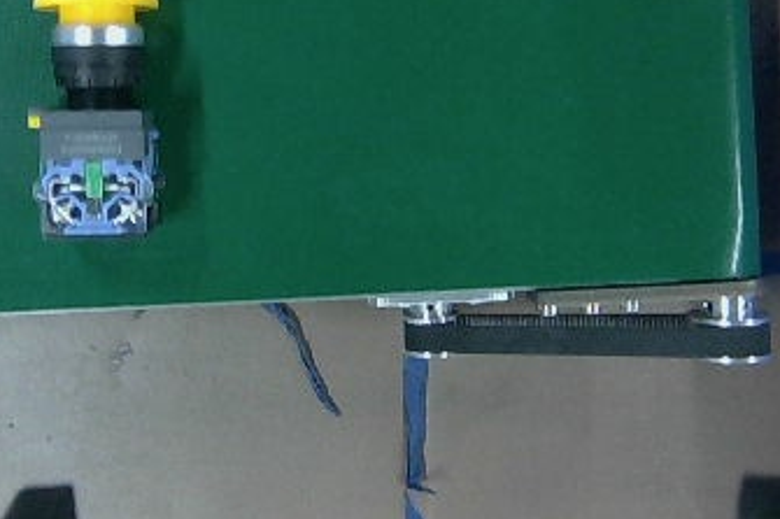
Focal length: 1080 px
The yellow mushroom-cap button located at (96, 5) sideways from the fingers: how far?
left 85 millimetres
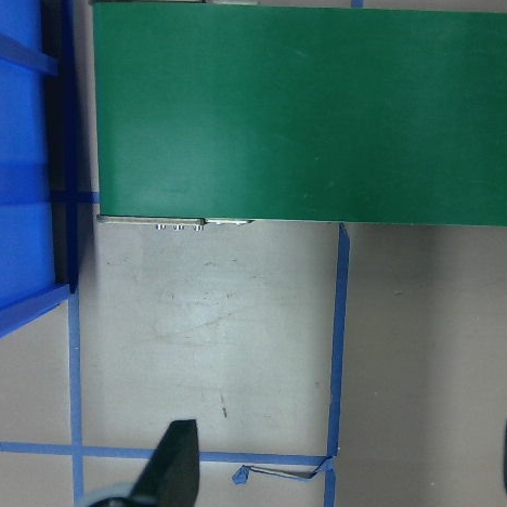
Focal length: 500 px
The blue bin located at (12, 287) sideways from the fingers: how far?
left 243 millimetres
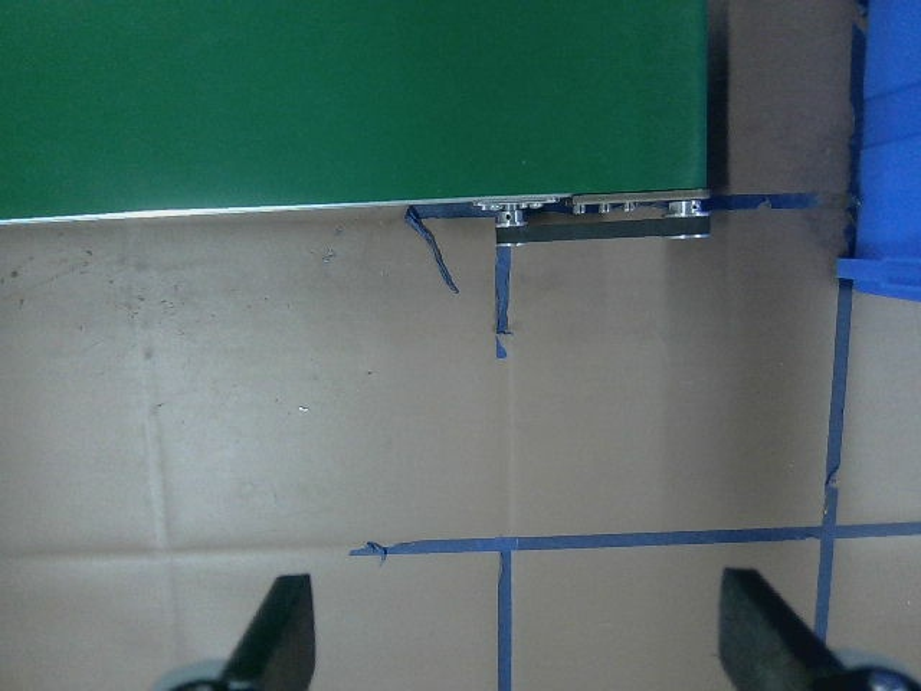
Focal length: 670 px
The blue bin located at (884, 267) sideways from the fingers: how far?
right 245 millimetres
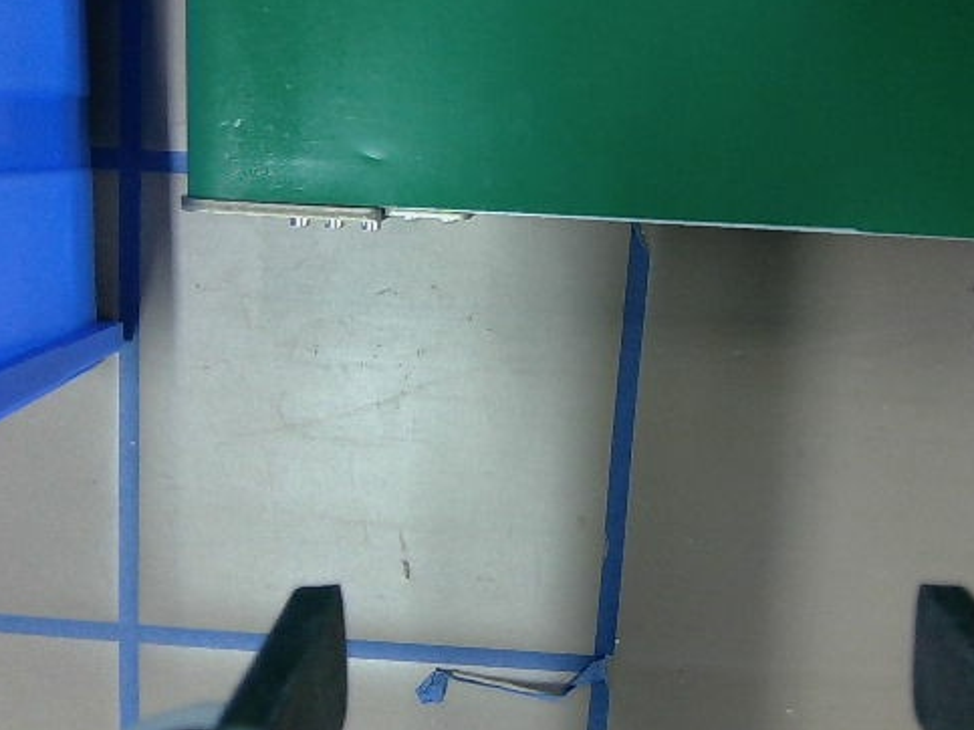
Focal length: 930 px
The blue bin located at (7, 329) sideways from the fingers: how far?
left 233 millimetres
